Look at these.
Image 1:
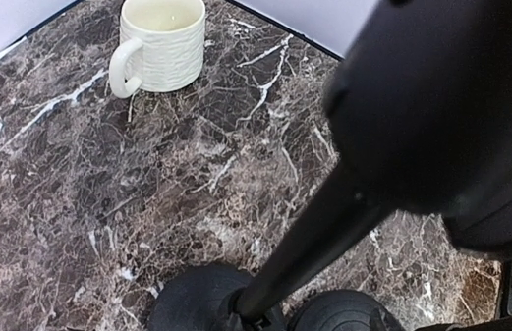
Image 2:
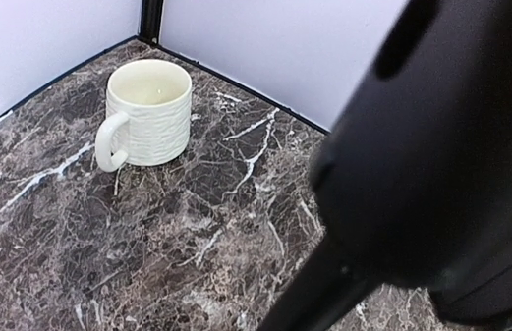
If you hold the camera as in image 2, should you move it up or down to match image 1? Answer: down
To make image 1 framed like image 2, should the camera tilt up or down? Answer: up
